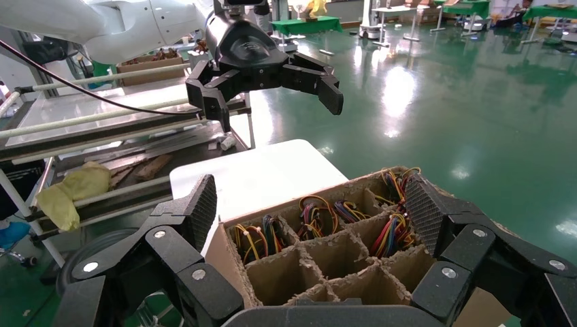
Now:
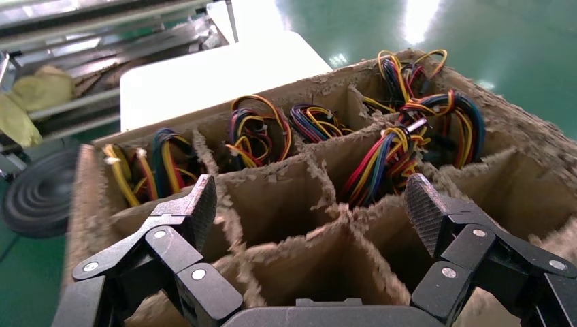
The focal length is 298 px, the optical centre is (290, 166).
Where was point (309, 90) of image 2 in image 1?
[342, 191]
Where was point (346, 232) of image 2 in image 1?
[379, 270]
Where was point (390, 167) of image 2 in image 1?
[396, 236]
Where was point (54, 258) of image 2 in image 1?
out of view
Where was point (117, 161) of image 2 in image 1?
[248, 233]
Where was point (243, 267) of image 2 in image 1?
[329, 288]
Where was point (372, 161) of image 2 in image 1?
[387, 231]
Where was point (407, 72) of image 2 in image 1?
[399, 180]
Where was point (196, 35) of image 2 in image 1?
[214, 136]
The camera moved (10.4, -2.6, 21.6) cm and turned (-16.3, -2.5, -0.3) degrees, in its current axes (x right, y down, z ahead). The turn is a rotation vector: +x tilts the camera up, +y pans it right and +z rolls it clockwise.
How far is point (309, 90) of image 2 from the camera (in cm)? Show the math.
In image 1: (342, 191)
Lens distortion: small
Corrected for the turn = (342, 191) rotated by (16.3, 2.5, 0.3) degrees = (357, 105)
Shift in x = 357 - 309 = 48 px
Pixels from centre = 357 - 290 = 67 px
Depth = (focal length * move right - pixels from centre * move ahead) / shift = (298 * 10.4 - 67 * 21.6) / 48 = (3099.2 - 1447.2) / 48 = 1652 / 48 = 34.4 cm
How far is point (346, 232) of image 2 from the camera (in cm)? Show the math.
In image 1: (379, 270)
Lens distortion: small
Corrected for the turn = (379, 270) rotated by (16.3, 2.5, 0.3) degrees = (388, 183)
Shift in y = 183 - 232 = -49 px
Pixels from centre = 183 - 166 = 17 px
Depth = (focal length * move down - pixels from centre * move ahead) / shift = (298 * (-2.6) - 17 * 21.6) / (-49) = (-774.8 - 367.2) / (-49) = -1142 / (-49) = 23.3 cm
